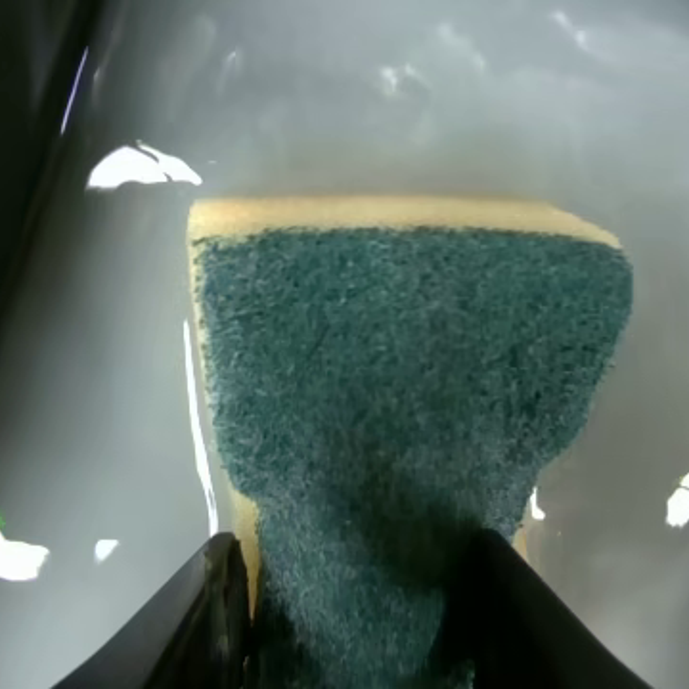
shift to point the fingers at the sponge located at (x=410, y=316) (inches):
right by 0.3 and up by 1.7
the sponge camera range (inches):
3.0
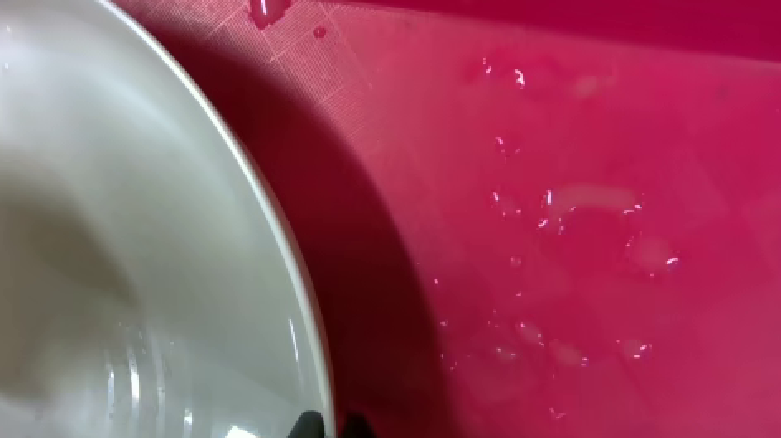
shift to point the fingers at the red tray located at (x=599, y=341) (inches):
right by 1.7 and up by 0.8
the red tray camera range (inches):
3.5
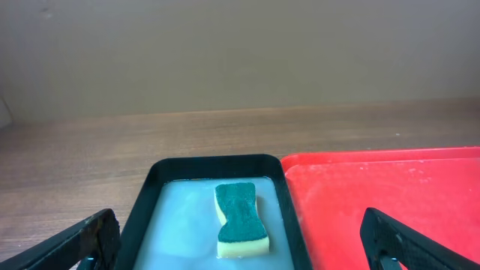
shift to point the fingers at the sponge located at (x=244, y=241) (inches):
right by 0.2 and down by 5.3
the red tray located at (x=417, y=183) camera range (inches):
14.0
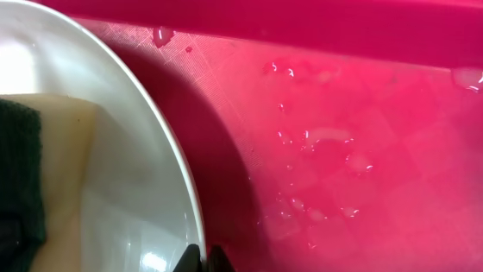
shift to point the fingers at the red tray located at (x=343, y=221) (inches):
right by 1.7 and up by 0.6
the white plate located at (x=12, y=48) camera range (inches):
4.7
